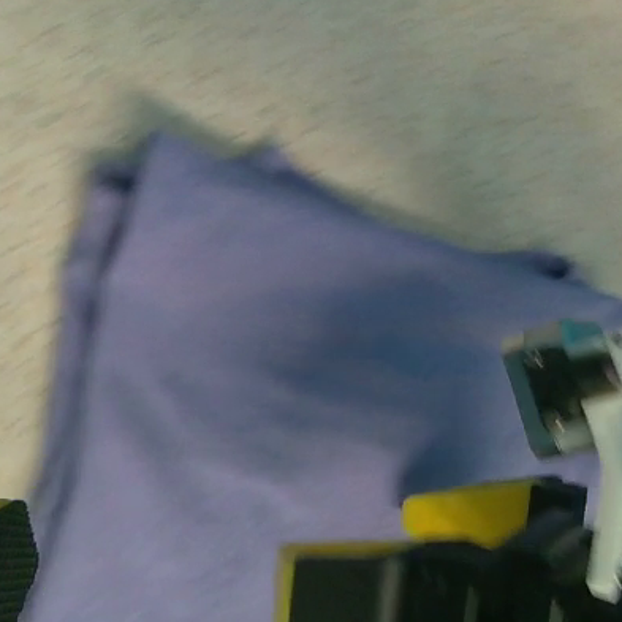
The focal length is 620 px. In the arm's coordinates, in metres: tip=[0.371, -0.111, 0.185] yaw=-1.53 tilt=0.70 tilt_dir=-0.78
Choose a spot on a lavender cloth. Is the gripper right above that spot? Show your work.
Lavender cloth: pixel (280, 367)
Where the gripper would land: (101, 388)
Gap right in the image ≈ 0.077 m
Gap up in the image ≈ 0.004 m
Image right, in the arm's axes = (cos(yaw), sin(yaw)) = (cos(-1.53), sin(-1.53)) = (0.041, -0.999)
Image up, in the arm's axes = (-sin(yaw), cos(yaw)) = (0.999, 0.041)
Move = gap right × image right + gap up × image up = 0.077 × (0.041, -0.999) + 0.004 × (0.999, 0.041) = (0.007, -0.077) m
Target = tip + move = (0.371, -0.111) + (0.007, -0.077) = (0.378, -0.188) m
Distance to move = √(0.007² + (-0.077)²) = 0.077 m
Lined up (within 0.02 m)? 0.077 ≥ 0.02, so no
